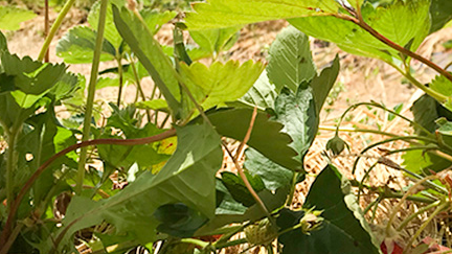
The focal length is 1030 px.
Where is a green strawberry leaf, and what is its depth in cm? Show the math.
Location: (158, 189)
Opposite edges: (70, 231), (223, 154)
Size in pixels = sqrt((223 - 70)^2 + (231 - 154)^2) = 171 px
Physical size ≈ 7.7 cm
Distance from the camera = focal length * physical size / size in pixels = 1030 * 7.7 / 171 = 46.4 cm
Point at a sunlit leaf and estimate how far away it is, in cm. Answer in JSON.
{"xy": [262, 2], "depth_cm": 51.1}
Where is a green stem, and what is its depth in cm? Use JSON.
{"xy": [92, 88], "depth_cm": 53.9}
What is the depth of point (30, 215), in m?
0.54
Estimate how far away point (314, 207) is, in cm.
50.9
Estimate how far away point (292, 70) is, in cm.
58.0
